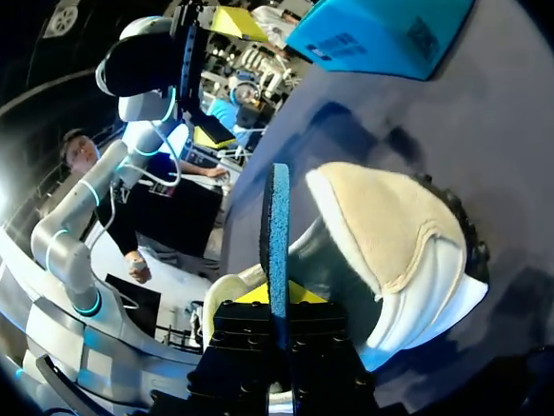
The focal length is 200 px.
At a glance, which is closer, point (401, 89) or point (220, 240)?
point (401, 89)

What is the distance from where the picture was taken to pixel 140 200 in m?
0.750

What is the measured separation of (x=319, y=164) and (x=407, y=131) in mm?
157

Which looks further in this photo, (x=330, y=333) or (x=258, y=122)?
(x=258, y=122)

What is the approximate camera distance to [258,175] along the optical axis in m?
0.590

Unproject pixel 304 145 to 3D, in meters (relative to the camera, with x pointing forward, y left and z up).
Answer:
(0.387, -0.054, 0.126)

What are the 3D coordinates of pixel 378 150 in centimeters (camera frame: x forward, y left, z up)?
(20.2, -11.5, 6.5)

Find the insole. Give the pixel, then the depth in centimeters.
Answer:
(278, 242), 8.2 centimeters

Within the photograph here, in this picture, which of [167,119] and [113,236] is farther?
[113,236]

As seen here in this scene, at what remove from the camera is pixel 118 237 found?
2.174 feet

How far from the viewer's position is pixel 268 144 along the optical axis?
63.7 cm

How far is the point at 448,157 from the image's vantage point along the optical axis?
0.119 m

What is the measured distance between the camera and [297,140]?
428 mm

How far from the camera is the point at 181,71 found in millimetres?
153

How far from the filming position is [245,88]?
8.869 ft

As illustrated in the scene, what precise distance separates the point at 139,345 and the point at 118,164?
2.049ft

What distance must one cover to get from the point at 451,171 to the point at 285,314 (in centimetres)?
16.2

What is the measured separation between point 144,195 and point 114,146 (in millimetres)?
328

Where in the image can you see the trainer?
(392,242)
